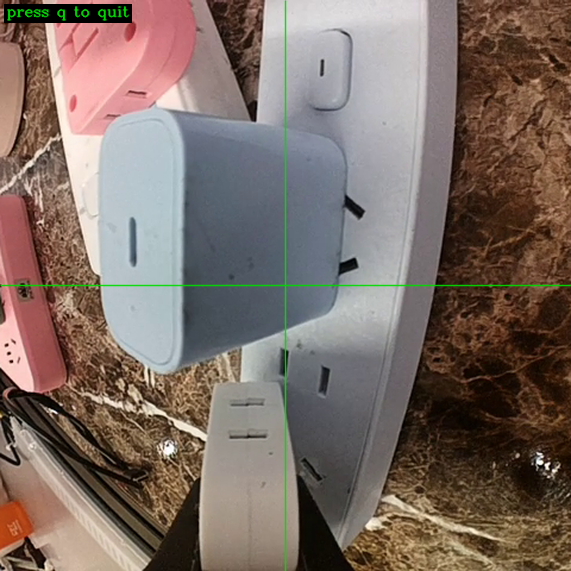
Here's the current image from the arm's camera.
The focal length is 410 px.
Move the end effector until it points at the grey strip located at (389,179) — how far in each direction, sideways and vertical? right: 0.027 metres / up: 0.074 metres
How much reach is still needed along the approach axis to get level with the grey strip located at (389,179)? around 0.015 metres
